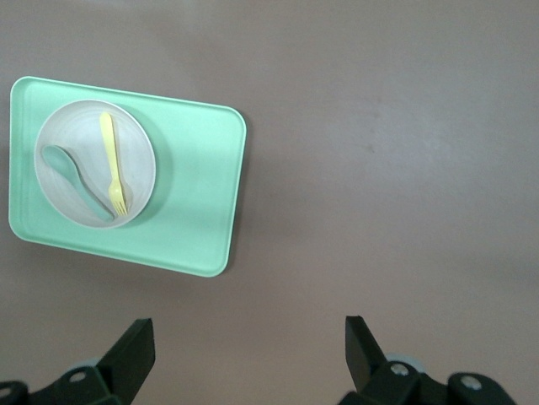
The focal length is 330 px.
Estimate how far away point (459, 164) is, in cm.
46.3
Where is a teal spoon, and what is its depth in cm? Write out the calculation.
Pixel: (56, 158)
Edges: (45, 146), (113, 216)
Apparent size = sqrt((113 - 45)^2 + (216 - 146)^2) = 98 px
Actual size: about 14.6 cm
Depth = focal length * actual size / apparent size = 330 * 14.6 / 98 = 49.2 cm
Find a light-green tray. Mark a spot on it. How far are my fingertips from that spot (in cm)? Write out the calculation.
Where the fingertips would meet: at (250, 322), depth: about 16.4 cm
Light-green tray: at (182, 231), depth: about 52.1 cm
Ahead = object depth - fingertip depth = 52.1 - 16.4 = 35.7 cm
Right of the fingertips: about -13.2 cm
Down from the fingertips: about -1.5 cm
Straight-line distance = sqrt(ahead^2 + right^2 + down^2) = sqrt(35.7^2 + (-13.2)^2 + (-1.5)^2) = 38.1 cm
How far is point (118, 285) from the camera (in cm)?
55.2
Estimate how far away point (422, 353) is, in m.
0.51
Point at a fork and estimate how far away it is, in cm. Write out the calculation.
Pixel: (116, 197)
Edges: (103, 112), (120, 215)
Apparent size = sqrt((120 - 103)^2 + (215 - 112)^2) = 104 px
Actual size: about 16.1 cm
Depth = focal length * actual size / apparent size = 330 * 16.1 / 104 = 51.1 cm
